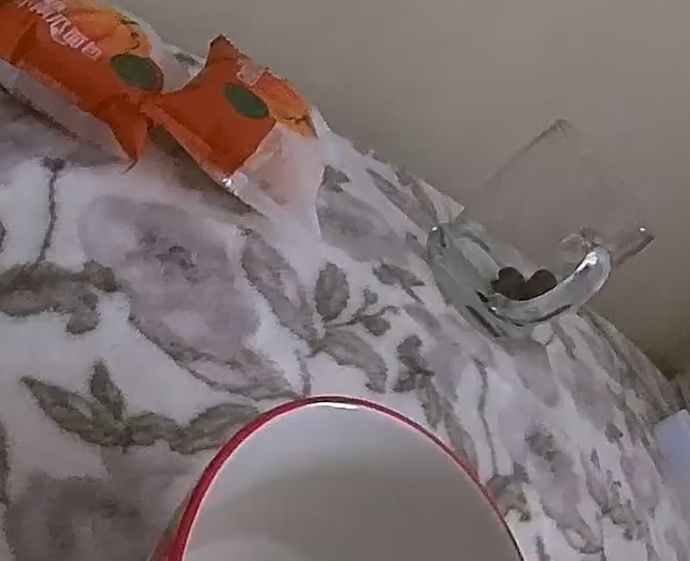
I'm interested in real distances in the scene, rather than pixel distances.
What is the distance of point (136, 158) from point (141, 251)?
4.0 centimetres

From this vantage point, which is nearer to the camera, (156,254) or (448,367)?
(156,254)

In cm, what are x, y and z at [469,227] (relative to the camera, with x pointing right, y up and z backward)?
(7.2, 3.2, -36.0)

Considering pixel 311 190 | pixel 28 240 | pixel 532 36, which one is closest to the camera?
pixel 28 240

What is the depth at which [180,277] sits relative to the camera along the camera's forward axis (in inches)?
8.94

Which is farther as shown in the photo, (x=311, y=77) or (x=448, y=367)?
(x=311, y=77)

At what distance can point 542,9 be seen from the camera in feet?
1.328

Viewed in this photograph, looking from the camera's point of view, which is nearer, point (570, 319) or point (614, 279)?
point (570, 319)

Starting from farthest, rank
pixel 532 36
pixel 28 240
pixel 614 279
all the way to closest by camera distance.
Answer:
pixel 614 279 > pixel 532 36 > pixel 28 240

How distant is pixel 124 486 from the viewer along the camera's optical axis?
159 millimetres

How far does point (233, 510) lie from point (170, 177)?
15.8 cm

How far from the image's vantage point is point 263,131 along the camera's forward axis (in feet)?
0.847

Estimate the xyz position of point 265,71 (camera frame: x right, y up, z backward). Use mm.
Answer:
(-31, 101, -293)

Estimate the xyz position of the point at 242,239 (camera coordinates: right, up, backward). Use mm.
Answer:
(-41, 17, -263)

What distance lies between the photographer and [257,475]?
146 millimetres

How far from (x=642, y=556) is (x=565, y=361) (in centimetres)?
13.8

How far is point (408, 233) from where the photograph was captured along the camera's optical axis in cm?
37.5

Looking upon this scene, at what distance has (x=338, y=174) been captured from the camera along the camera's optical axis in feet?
1.200

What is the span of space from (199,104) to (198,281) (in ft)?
0.247

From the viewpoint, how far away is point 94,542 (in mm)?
143

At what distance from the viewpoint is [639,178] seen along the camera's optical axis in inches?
19.94

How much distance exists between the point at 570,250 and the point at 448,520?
0.608 feet

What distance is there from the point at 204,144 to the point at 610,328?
1.439 ft
